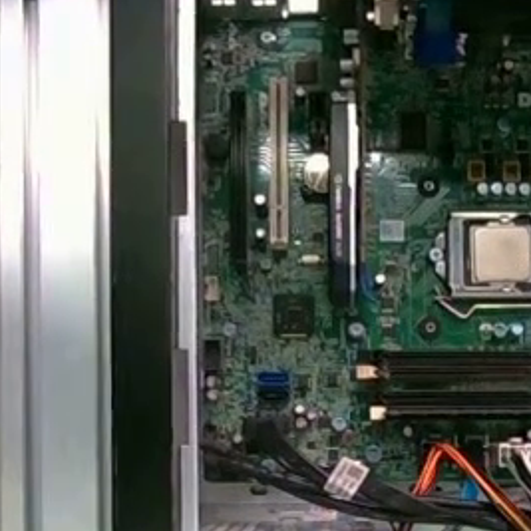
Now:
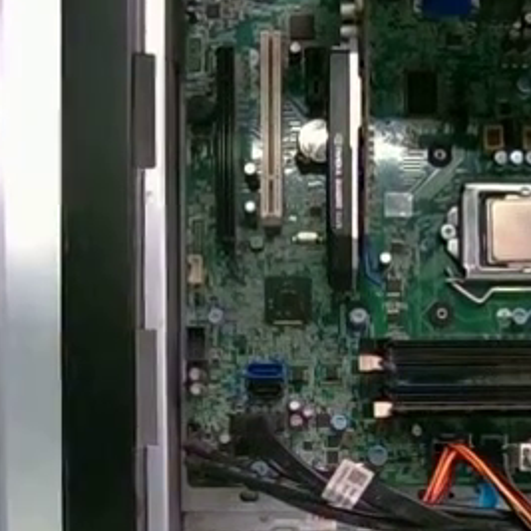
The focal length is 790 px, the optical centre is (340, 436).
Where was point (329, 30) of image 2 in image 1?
[330, 76]
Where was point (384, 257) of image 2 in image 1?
[379, 278]
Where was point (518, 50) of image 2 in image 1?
[498, 93]
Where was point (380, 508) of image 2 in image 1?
[375, 499]
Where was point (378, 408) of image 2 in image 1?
[374, 412]
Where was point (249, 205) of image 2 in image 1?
[259, 232]
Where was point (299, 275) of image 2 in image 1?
[303, 293]
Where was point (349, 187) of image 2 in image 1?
[347, 220]
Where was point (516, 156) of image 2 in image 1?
[496, 187]
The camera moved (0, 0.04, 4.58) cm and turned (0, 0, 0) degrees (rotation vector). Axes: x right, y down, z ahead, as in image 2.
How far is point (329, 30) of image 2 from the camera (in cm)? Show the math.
In image 1: (330, 76)
Lens distortion: small
Without the rotation = (330, 76) rotated by (0, 0, 0) degrees = (330, 76)
Parallax in y = 76 − 30 = 46 px
Pixels from centre = 76 − 436 = -360 px
Depth = (focal length × move down − pixels from centre × move ahead) ÷ parallax = (790 × 0.04 − (-360) × 4.58) ÷ 46 = (31.6 − (-1648.8)) ÷ 46 = 1680.4 ÷ 46 = 36.5 cm
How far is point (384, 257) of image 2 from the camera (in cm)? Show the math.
In image 1: (379, 278)
Lens distortion: small
Without the rotation = (379, 278) rotated by (0, 0, 0) degrees = (379, 278)
Parallax in y = 278 − 257 = 21 px
Pixels from centre = 278 − 436 = -158 px
Depth = (focal length × move down − pixels from centre × move ahead) ÷ parallax = (790 × 0.04 − (-158) × 4.58) ÷ 21 = (31.6 − (-723.64)) ÷ 21 = 755.24 ÷ 21 = 36.0 cm
